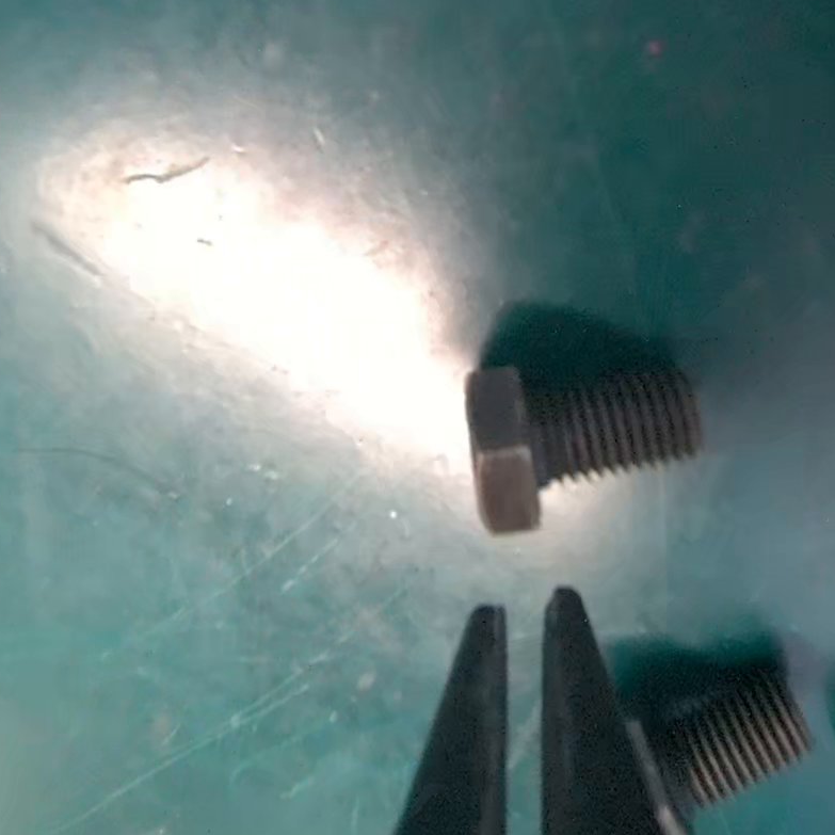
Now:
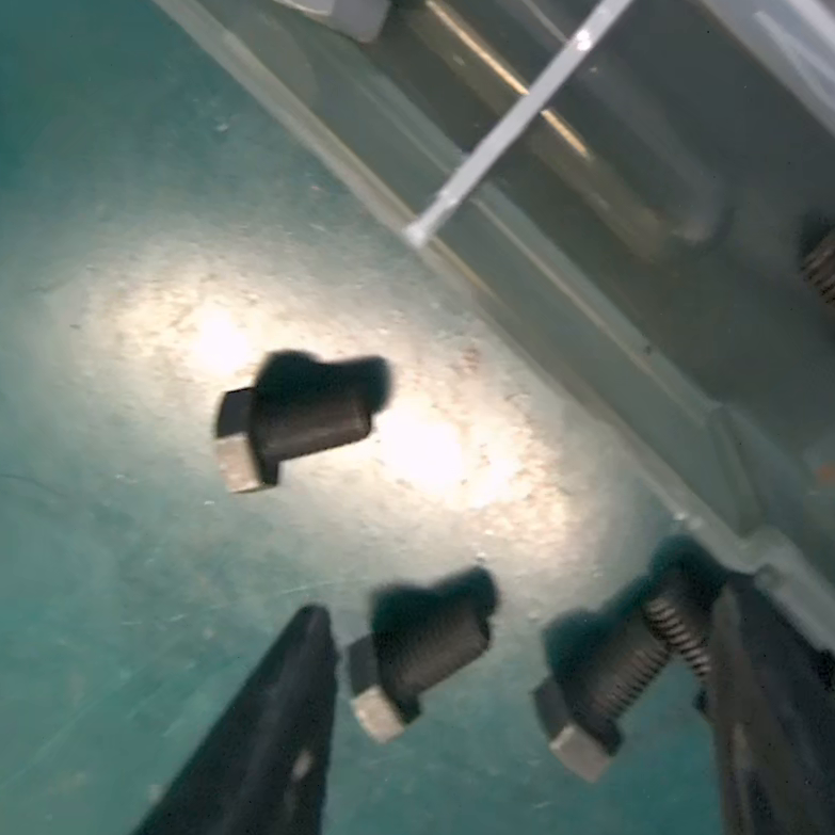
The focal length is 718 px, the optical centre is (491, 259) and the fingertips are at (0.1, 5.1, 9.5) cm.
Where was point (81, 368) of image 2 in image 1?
[209, 306]
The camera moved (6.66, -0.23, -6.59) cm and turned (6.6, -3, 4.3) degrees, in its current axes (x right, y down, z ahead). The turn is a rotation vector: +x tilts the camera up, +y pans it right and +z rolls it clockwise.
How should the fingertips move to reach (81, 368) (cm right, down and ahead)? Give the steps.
Match in image 1: (209, 306)
Lens distortion: small
Without the rotation = (209, 306) rotated by (-6.6, 3, -4.3) degrees = (255, 408)
Shift in x = 255 - 81 = 174 px
Pixels from centre = 255 - 491 = -236 px
Depth = (focal length × move right - pixels from centre × move ahead) / shift = (718 × 6.66 - (-236) × (-6.59)) / 174 = (4781.88 - 1555.24) / 174 = 3226.64 / 174 = 18.5 cm
Right of the camera ≈ -10.6 cm
Down from the camera ≈ 2.6 cm
Offset = (right, down, depth) - fingertips = (-10.6, 2.6, 18.5) - (0.1, 5.1, 9.5) = (-10.7, -2.5, 9.0) cm
Would the fingertips close on that exact spot? no
